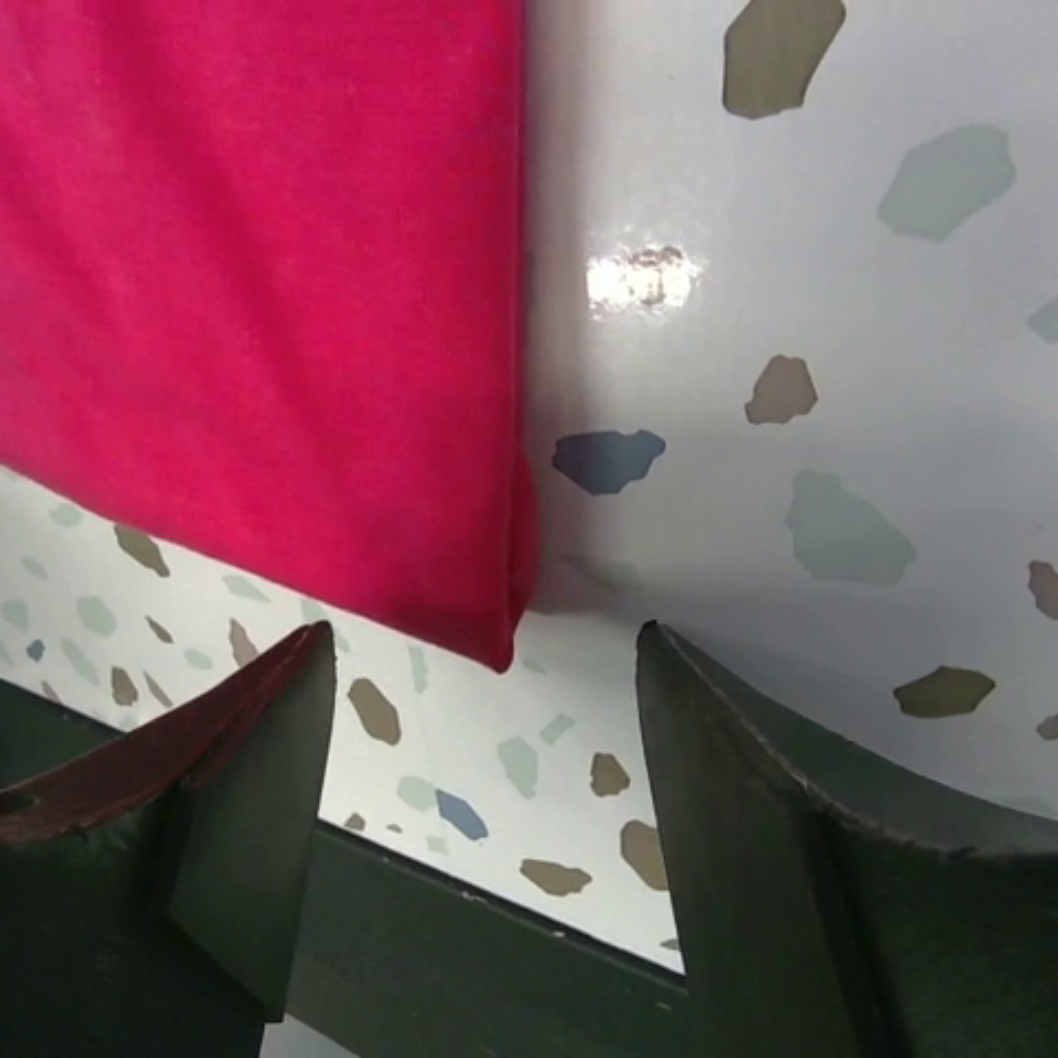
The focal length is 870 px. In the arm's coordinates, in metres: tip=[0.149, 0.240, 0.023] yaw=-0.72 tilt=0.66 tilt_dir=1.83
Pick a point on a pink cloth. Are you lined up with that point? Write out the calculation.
Pink cloth: at (175, 258)
Spot straight below the gripper: (485, 646)
Offset right in the image ≈ -0.061 m
Offset up in the image ≈ 0.059 m
Image right, in the arm's axes = (cos(yaw), sin(yaw)) = (cos(-0.72), sin(-0.72)) = (0.752, -0.659)
Image up, in the arm's axes = (-sin(yaw), cos(yaw)) = (0.659, 0.752)
Move = offset right · image right + offset up · image up = -0.061 · (0.752, -0.659) + 0.059 · (0.659, 0.752) = (-0.007, 0.085) m
New position = tip + move = (0.149, 0.240) + (-0.007, 0.085) = (0.142, 0.325) m
Distance to move = √((-0.007)² + 0.085²) = 0.085 m
Lined up (within 0.02 m)? 0.085 ≥ 0.02, so no
